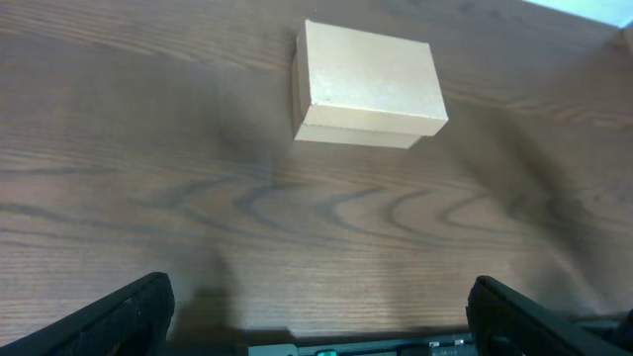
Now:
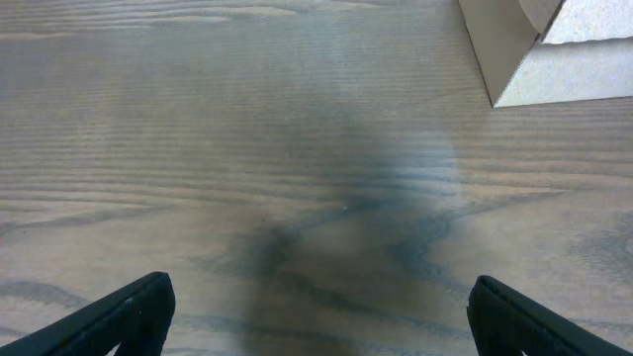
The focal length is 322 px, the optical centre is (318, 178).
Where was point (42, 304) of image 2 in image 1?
[29, 216]
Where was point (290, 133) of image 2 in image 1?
[189, 137]
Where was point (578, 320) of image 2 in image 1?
[302, 232]
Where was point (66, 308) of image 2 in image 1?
[48, 219]
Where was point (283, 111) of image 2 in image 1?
[186, 123]
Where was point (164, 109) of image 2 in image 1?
[106, 108]
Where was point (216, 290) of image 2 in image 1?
[143, 214]
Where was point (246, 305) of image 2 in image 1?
[160, 221]
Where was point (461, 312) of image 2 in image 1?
[260, 229]
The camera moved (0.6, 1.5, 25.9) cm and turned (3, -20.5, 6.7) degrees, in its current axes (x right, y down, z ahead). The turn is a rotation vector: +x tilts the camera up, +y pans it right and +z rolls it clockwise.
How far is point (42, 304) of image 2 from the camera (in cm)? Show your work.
Match in image 1: (29, 216)
Lens distortion: small
Corrected for the turn = (29, 216) rotated by (-3, 20.5, -6.7) degrees = (196, 245)
Shift in x = 196 - 42 = 154 px
Pixels from centre = 196 - 318 = -122 px
Depth = (focal length × move right - pixels from centre × move ahead) / shift = (322 × 0.6 - (-122) × 25.9) / 154 = (193.2 - (-3159.8)) / 154 = 3353 / 154 = 21.8 cm
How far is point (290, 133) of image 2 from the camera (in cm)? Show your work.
Match in image 1: (189, 137)
Lens distortion: small
Corrected for the turn = (189, 137) rotated by (-3, 20.5, -6.7) degrees = (308, 164)
Shift in y = 164 - 133 = 31 px
Pixels from centre = 164 - 178 = -14 px
Depth = (focal length × move down - pixels from centre × move ahead) / shift = (322 × 1.5 - (-14) × 25.9) / 31 = (483 - (-362.6)) / 31 = 845.6 / 31 = 27.3 cm
